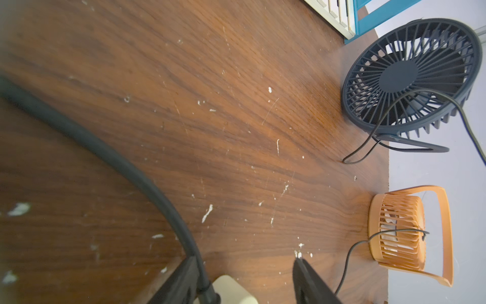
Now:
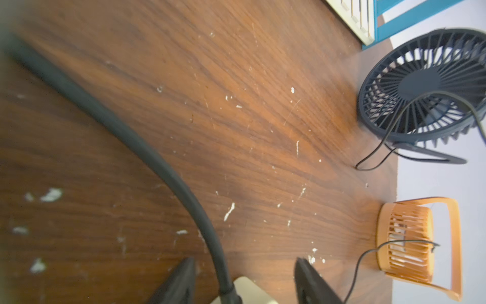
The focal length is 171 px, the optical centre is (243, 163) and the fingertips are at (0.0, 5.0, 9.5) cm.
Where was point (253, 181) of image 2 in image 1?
[232, 182]
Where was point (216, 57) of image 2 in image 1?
[186, 64]
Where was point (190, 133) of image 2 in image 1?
[162, 140]
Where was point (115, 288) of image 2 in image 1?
[90, 294]
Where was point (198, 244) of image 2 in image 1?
[176, 246]
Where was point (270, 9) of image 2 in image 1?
[242, 11]
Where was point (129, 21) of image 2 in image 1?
[91, 35]
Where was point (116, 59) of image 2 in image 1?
[79, 73]
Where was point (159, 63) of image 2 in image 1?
[125, 74]
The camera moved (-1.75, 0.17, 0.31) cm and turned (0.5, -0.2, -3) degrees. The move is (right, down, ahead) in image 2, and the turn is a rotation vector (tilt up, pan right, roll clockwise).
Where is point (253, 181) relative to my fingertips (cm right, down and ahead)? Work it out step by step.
Same point in image 1: (232, 182)
Lens distortion: small
Without the rotation = (232, 182) rotated by (-0.5, 0.2, 3) degrees = (232, 183)
Parallax in x = 232 − 253 = -21 px
Pixels from centre = 232 − 243 = -11 px
Depth = (focal length × move right − pixels from centre × move ahead) ÷ parallax = (171 × (-1.75) − (-11) × 0.31) ÷ (-21) = (-299.25 − (-3.41)) ÷ (-21) = -295.84 ÷ (-21) = 14.1 cm
Right of the camera = (x − centre x) × depth ÷ focal length = (253 − 243) × 14.1 ÷ 171 = 0.8 cm
Down from the camera = (y − centre y) × depth ÷ focal length = (181 − 163) × 14.1 ÷ 171 = 1.5 cm
Offset = (right, down, depth) − fingertips = (0.8, 1.5, 14.1) − (0.0, 5.0, 9.5) = (0.8, -3.5, 4.6) cm
Is that point where the fingertips would close? no
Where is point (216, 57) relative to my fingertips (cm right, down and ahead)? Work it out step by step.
Same point in image 1: (186, 64)
Lens distortion: small
Without the rotation = (186, 64) rotated by (-0.5, 0.2, 3) degrees = (192, 63)
Parallax in x = 192 − 216 = -24 px
Pixels from centre = 192 − 243 = -51 px
Depth = (focal length × move right − pixels from centre × move ahead) ÷ parallax = (171 × (-1.75) − (-51) × 0.31) ÷ (-24) = (-299.25 − (-15.81)) ÷ (-24) = -283.44 ÷ (-24) = 11.8 cm
Right of the camera ≈ -1.8 cm
Down from the camera ≈ -6.9 cm
Offset = (right, down, depth) − fingertips = (-1.8, -6.9, 11.8) − (0.0, 5.0, 9.5) = (-1.8, -11.9, 2.3) cm
Is that point where the fingertips would close? no
